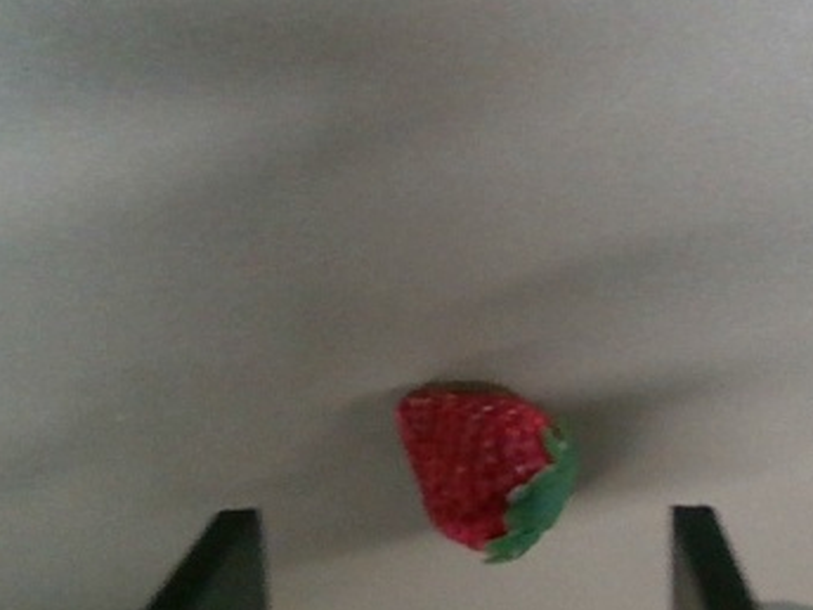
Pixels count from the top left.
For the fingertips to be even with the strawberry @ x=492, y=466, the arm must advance 0.3in.
